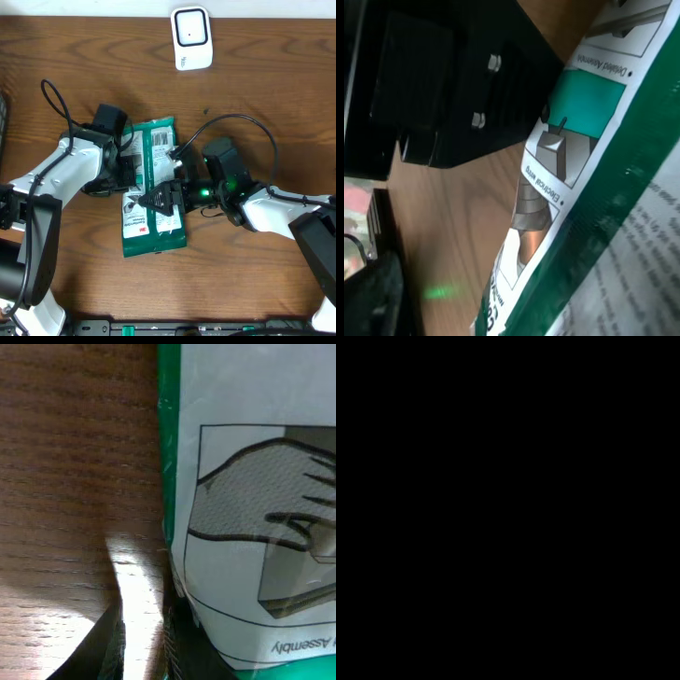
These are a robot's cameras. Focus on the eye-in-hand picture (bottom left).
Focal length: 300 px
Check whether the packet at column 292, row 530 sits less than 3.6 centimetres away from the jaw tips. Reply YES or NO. NO
